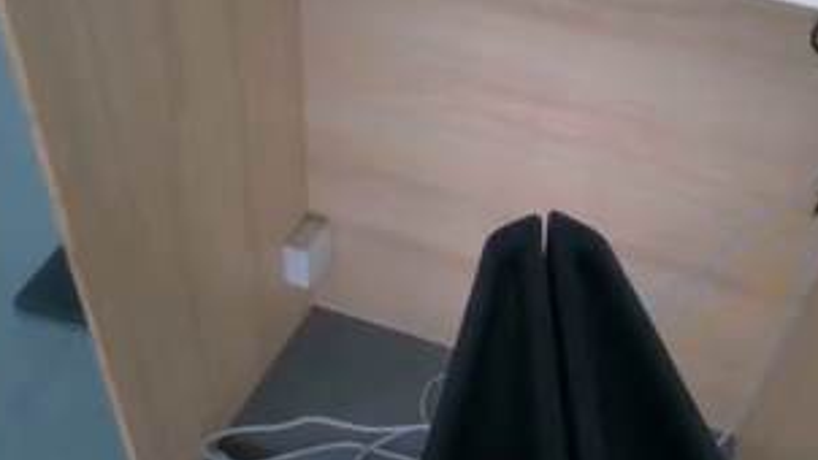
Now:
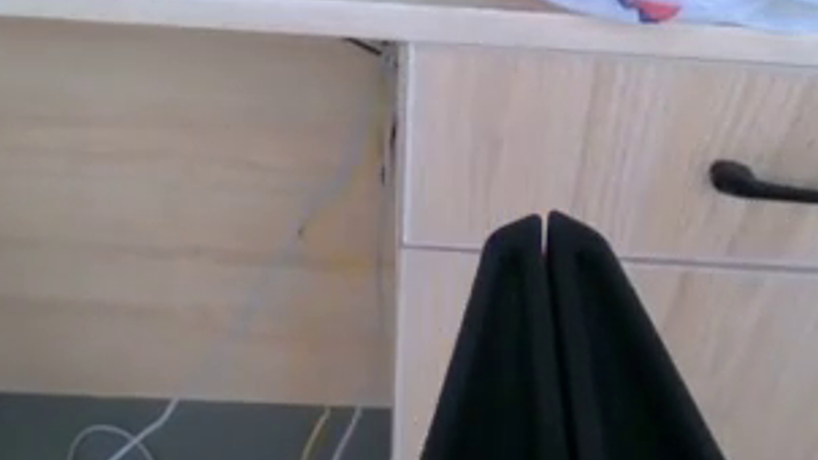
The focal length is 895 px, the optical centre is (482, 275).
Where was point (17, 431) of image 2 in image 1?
[382, 359]
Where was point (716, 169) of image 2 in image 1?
out of view
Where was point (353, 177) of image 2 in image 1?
[778, 202]
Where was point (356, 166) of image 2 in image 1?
[785, 193]
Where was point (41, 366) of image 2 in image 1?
[414, 308]
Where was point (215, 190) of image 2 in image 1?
[642, 187]
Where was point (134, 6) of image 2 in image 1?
out of view
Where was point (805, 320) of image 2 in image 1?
out of view
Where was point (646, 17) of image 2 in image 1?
out of view
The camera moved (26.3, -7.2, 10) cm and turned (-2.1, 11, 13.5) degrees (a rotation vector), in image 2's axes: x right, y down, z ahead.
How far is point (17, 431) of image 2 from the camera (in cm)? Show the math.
Same point in image 1: (382, 359)
Lens distortion: small
Without the rotation = (382, 359) rotated by (2.1, -11, -13.5) degrees = (224, 371)
Parallax in x = 224 - 17 = 207 px
Pixels from centre = 224 - 482 = -258 px
Depth = (focal length × move right - pixels from centre × move ahead) / parallax = (895 × 26.3 - (-258) × 10) / 207 = (23538.5 - (-2580)) / 207 = 26118.5 / 207 = 126.2 cm
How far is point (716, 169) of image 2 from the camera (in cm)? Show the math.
Same point in image 1: out of view, so can't triangulate
Estimated depth ≈ 45.1 cm
